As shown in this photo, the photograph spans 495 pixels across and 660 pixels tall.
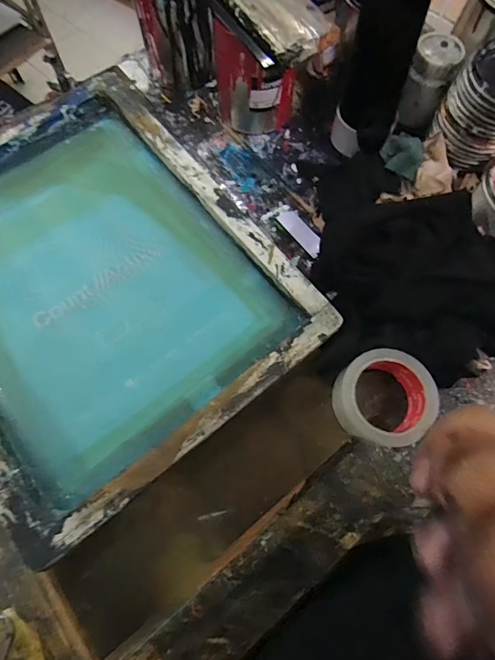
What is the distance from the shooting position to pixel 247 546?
419mm

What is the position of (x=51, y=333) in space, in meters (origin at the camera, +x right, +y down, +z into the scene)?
(-0.243, 0.003, 0.485)

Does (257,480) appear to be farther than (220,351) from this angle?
Yes

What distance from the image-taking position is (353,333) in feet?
1.505

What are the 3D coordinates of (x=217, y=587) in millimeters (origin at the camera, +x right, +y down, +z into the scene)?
(-30, 259, 408)

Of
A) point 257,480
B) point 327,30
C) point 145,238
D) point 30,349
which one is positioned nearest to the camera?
point 327,30

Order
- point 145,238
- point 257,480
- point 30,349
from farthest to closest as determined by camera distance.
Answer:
1. point 257,480
2. point 145,238
3. point 30,349

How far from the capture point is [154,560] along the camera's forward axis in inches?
24.44

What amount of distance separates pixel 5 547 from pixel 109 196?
43.4 centimetres

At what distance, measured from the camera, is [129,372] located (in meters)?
0.474

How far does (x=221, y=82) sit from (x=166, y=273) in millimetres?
271

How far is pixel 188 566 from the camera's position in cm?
54.9

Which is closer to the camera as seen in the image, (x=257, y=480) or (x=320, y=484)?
(x=320, y=484)

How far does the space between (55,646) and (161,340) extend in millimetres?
315

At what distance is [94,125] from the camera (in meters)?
0.572

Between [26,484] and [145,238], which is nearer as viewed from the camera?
[26,484]

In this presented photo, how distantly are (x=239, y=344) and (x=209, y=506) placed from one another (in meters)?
0.338

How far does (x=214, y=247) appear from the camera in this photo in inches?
20.47

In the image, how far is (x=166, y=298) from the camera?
1.671 feet

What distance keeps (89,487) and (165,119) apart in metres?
0.524

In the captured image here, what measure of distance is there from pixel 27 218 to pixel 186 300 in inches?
9.75

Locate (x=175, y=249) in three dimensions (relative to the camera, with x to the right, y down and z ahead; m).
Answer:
(-0.097, -0.111, 0.522)

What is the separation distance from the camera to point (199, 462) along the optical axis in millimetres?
675
